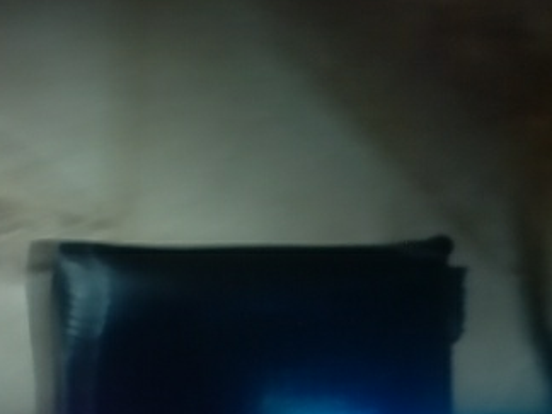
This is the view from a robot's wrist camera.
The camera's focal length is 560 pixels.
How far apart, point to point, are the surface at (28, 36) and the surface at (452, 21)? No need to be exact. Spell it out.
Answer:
seven centimetres
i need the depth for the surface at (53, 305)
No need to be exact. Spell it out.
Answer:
eight centimetres
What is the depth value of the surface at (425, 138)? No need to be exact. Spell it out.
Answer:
ten centimetres
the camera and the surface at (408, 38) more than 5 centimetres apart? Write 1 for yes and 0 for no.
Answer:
1
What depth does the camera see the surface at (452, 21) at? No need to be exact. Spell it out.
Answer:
eleven centimetres
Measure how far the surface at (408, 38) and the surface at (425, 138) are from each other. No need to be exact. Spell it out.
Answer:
two centimetres
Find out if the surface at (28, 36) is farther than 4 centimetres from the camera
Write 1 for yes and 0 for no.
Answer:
1
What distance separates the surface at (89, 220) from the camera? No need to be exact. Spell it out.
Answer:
nine centimetres
